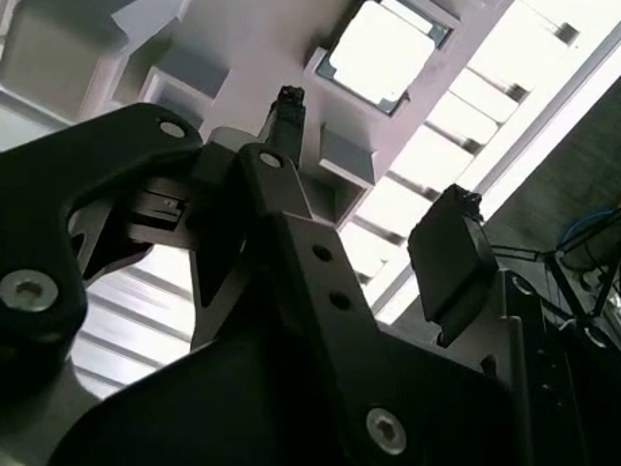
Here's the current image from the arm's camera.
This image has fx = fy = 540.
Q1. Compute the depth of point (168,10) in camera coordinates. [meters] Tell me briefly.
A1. About 0.239 meters from the camera.

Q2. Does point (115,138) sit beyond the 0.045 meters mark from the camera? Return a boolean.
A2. True

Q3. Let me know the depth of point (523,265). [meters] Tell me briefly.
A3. Around 1.316 meters.

